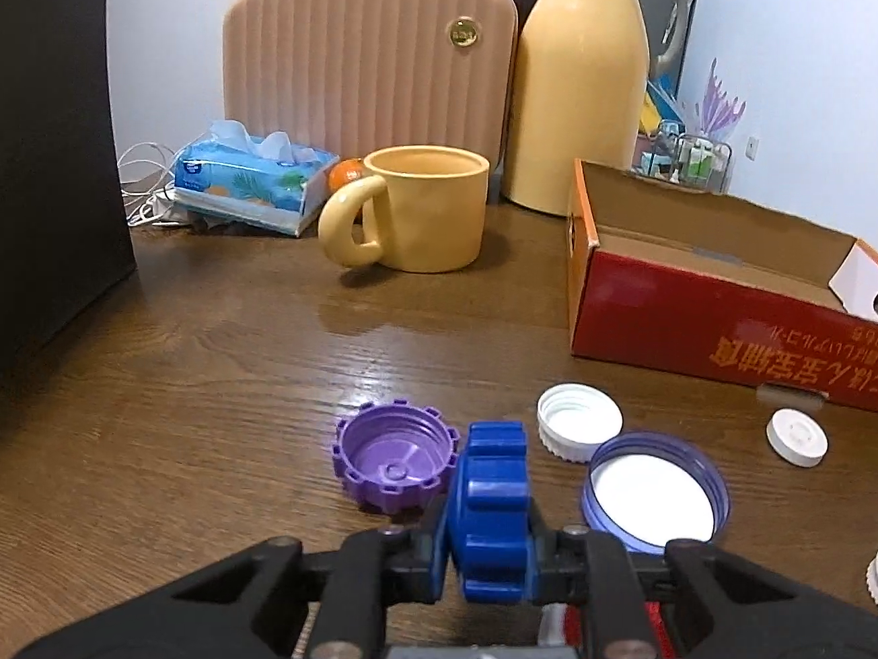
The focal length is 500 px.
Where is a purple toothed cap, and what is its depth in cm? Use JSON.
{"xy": [393, 457], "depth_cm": 21.5}
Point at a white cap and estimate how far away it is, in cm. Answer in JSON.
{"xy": [578, 422], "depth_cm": 23.8}
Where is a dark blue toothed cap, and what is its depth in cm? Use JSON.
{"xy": [491, 509], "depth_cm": 11.7}
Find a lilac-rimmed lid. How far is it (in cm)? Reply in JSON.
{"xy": [652, 501], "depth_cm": 21.8}
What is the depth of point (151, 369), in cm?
25.8
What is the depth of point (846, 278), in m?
0.435
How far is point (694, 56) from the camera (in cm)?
217.6
